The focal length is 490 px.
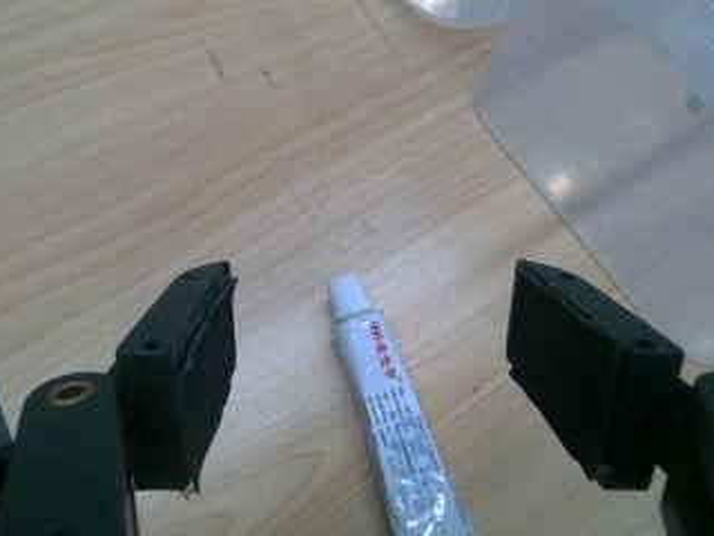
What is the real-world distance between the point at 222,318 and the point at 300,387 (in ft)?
0.364

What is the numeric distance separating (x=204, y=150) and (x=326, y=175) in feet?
0.198

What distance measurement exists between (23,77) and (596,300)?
278mm

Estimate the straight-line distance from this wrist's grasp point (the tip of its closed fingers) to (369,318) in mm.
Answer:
69

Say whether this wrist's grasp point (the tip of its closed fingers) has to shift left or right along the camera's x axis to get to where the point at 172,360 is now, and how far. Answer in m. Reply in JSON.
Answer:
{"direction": "left", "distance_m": 0.028}

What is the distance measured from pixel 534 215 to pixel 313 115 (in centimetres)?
11.6

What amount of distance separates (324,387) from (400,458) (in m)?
0.041

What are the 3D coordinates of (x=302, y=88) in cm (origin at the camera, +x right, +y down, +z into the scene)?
(-2.8, -9.1, 24.5)

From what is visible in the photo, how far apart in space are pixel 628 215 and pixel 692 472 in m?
0.155

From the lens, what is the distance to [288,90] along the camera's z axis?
243mm

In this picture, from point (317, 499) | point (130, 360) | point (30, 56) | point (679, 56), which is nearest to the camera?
point (130, 360)

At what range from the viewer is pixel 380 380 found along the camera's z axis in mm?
177

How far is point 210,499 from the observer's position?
0.576 ft

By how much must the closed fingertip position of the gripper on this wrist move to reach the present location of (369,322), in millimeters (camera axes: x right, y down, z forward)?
(3, 13, 68)

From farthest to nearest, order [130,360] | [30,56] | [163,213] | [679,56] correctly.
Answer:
[30,56]
[163,213]
[679,56]
[130,360]

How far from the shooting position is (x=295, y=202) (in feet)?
0.726

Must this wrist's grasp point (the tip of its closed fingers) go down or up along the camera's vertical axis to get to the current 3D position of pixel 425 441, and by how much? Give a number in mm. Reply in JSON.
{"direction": "down", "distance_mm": 54}

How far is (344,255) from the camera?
0.703ft

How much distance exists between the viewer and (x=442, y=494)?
0.556ft

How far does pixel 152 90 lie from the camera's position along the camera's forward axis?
0.779 ft

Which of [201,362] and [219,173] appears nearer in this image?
[201,362]

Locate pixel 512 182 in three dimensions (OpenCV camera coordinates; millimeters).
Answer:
(73, -41, 235)

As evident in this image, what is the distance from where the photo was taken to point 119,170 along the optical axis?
22.0 centimetres

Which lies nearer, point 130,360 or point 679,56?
point 130,360

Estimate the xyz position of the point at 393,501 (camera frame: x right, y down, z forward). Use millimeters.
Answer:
(12, 80, 167)

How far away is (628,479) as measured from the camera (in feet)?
0.255
